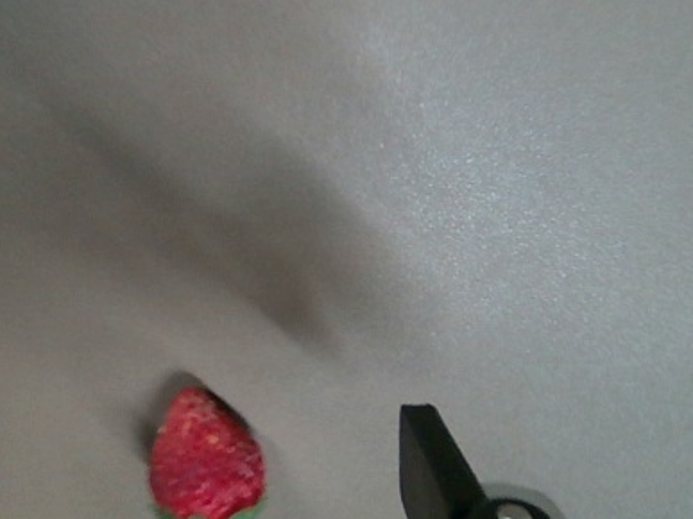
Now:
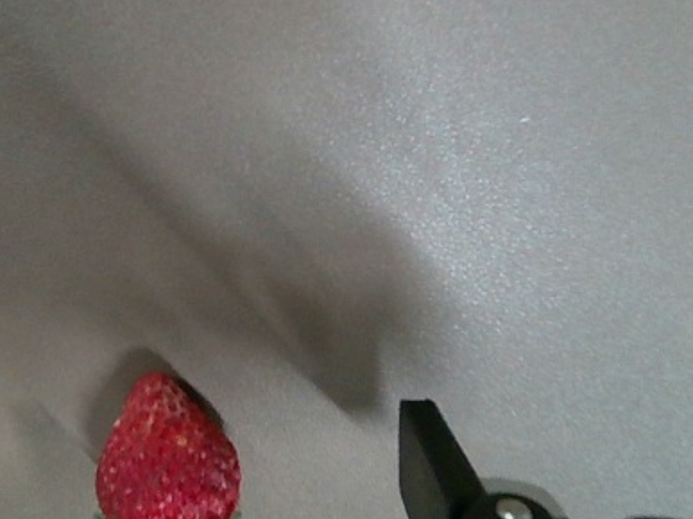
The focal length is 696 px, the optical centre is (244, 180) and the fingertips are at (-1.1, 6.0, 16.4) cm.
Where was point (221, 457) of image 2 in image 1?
[246, 451]
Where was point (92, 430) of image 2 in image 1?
[139, 434]
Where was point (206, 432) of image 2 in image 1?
[233, 432]
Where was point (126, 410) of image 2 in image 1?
[167, 419]
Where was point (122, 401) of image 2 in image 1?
[164, 411]
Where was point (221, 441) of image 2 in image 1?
[246, 440]
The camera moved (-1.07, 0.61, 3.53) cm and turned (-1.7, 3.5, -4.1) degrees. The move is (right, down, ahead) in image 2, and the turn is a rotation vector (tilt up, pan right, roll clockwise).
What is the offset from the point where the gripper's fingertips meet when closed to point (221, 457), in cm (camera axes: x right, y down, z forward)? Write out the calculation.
Match in image 1: (246, 451)
Lens distortion: small
Corrected for the turn = (246, 451) rotated by (1.7, -3.5, 4.1) degrees = (185, 426)
Parallax in x = 185 - 221 = -36 px
Pixels from centre = 185 - 244 = -59 px
Depth = (focal length * move right - pixels from centre * move ahead) / parallax = (696 * (-1.07) - (-59) * 3.53) / (-36) = (-744.72 - (-208.27)) / (-36) = -536.45 / (-36) = 14.9 cm
Right of the camera = (x - centre x) * depth / focal length = (221 - 244) * 14.9 / 696 = -0.5 cm
Down from the camera = (y - centre y) * depth / focal length = (457 - 180) * 14.9 / 696 = 5.9 cm
From the fingertips = (right, down, depth) - fingertips = (-0.5, 5.9, 14.9) - (-1.1, 6.0, 16.4) = (0.6, -0.1, -1.5) cm
Between the fingers? yes
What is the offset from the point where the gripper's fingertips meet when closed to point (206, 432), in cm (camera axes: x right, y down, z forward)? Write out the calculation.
Match in image 1: (233, 432)
Lens distortion: small
Corrected for the turn = (233, 432) rotated by (1.7, -3.5, 4.1) degrees = (174, 407)
Parallax in x = 174 - 206 = -32 px
Pixels from centre = 174 - 244 = -70 px
Depth = (focal length * move right - pixels from centre * move ahead) / parallax = (696 * (-1.07) - (-70) * 3.53) / (-32) = (-744.72 - (-247.1)) / (-32) = -497.62 / (-32) = 15.6 cm
Right of the camera = (x - centre x) * depth / focal length = (206 - 244) * 15.6 / 696 = -0.9 cm
Down from the camera = (y - centre y) * depth / focal length = (432 - 180) * 15.6 / 696 = 5.6 cm
From the fingertips = (right, down, depth) - fingertips = (-0.9, 5.6, 15.6) - (-1.1, 6.0, 16.4) = (0.2, -0.4, -0.8) cm
Between the fingers? yes
